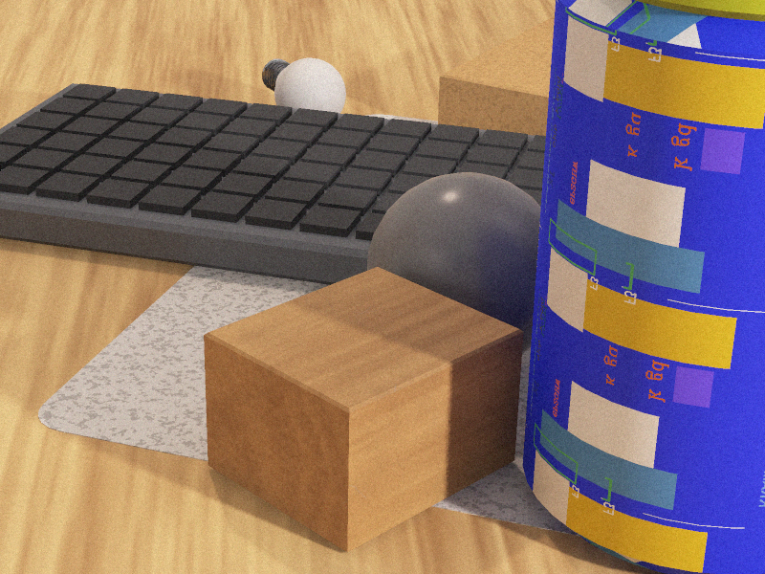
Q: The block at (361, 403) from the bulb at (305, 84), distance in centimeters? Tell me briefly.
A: 28.8 cm or so.
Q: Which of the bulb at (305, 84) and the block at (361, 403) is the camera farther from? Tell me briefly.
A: the bulb
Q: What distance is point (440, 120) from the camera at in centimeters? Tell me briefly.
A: About 61.7 cm from the camera.
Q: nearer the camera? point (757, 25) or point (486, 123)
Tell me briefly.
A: Point (757, 25) is closer.
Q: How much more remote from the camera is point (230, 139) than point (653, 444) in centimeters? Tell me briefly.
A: By about 23.1 cm.
